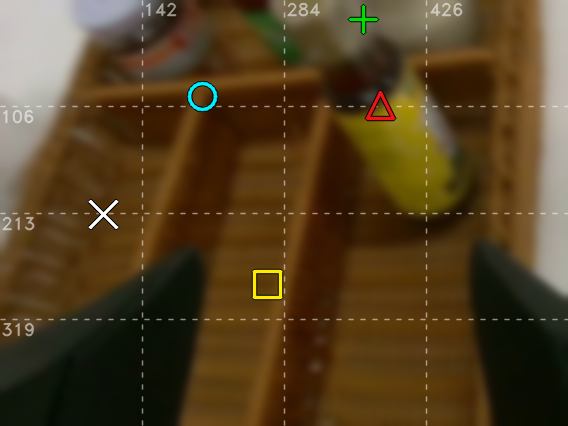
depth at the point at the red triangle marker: 258 millimetres
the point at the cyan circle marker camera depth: 387 millimetres
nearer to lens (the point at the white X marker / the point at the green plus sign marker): the point at the green plus sign marker
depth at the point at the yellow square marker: 372 millimetres
